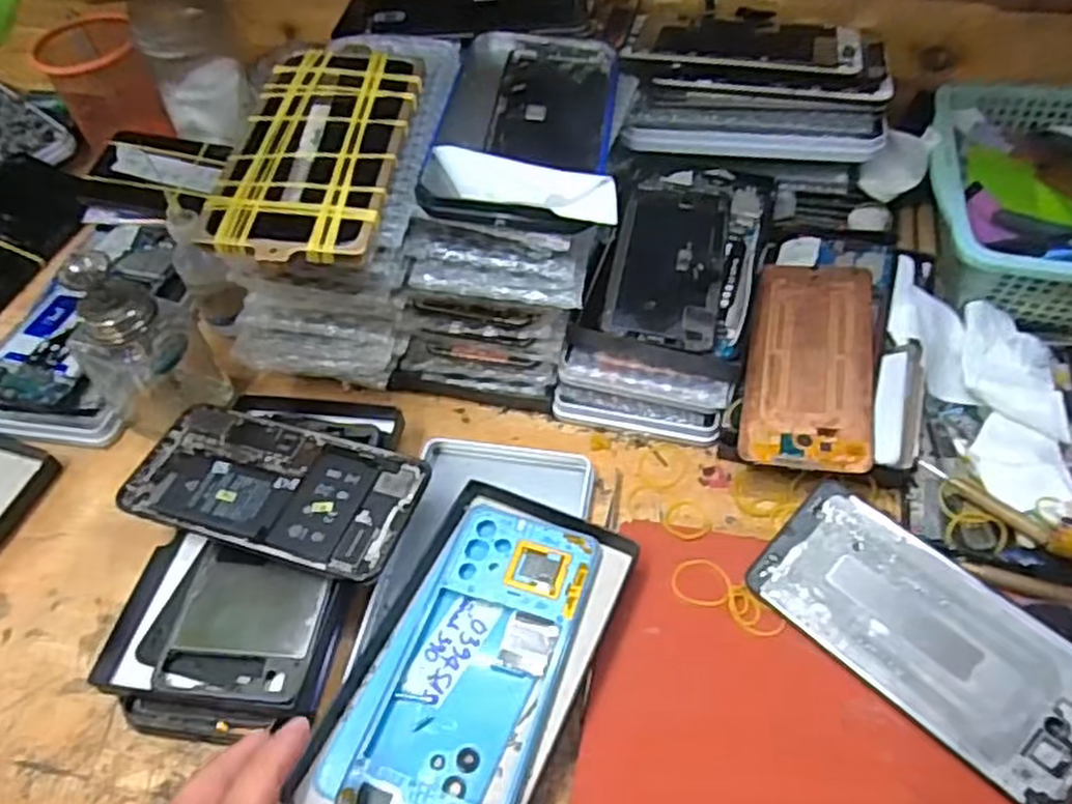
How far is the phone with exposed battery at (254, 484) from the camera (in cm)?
41.2
